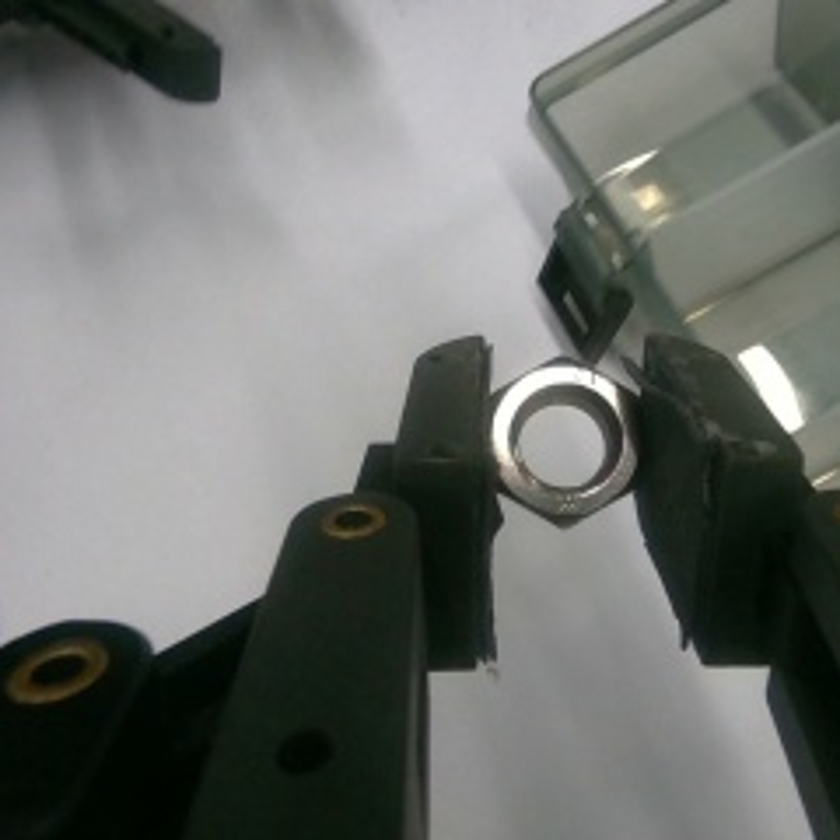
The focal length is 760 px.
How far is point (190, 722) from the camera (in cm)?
6.6
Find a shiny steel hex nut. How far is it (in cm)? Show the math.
Location: (565, 386)
Opposite edges: (563, 362), (563, 526)
Apparent span = 526 − 362 = 164 px
Real span ≈ 2.1 cm
Depth = focal length × real span / apparent span = 760 × 2.1 / 164 = 9.7 cm
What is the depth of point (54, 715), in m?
0.055
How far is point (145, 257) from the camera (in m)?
0.243
